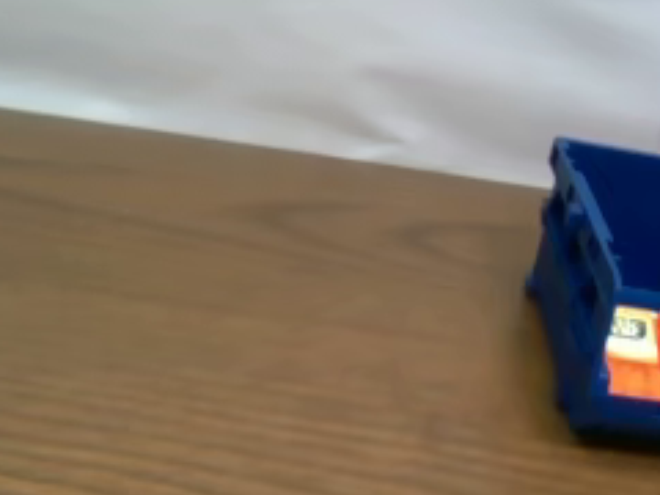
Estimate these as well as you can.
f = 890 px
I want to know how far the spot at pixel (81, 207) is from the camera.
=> 50.7 cm
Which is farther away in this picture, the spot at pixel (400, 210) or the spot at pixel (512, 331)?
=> the spot at pixel (400, 210)
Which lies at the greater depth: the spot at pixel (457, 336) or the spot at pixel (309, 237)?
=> the spot at pixel (309, 237)
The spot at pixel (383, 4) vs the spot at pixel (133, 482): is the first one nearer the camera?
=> no
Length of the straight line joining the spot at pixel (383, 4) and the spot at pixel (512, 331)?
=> 22.9 cm
